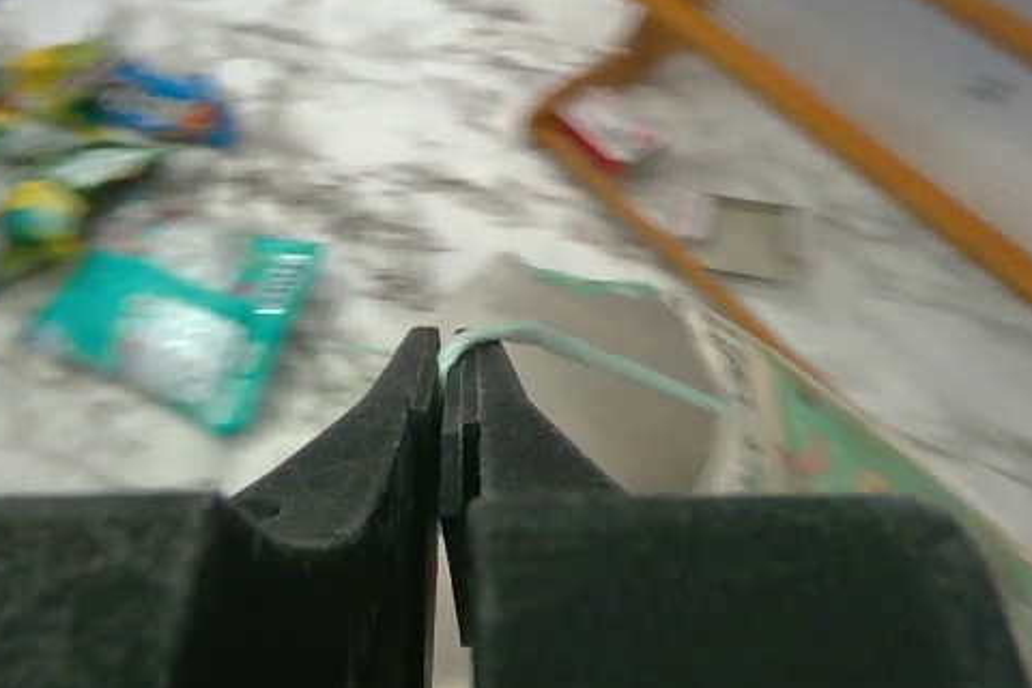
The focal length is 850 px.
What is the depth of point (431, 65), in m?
0.683
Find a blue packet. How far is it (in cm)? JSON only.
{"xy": [181, 310], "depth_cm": 53.0}
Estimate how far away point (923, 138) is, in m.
0.431
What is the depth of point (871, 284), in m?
0.552
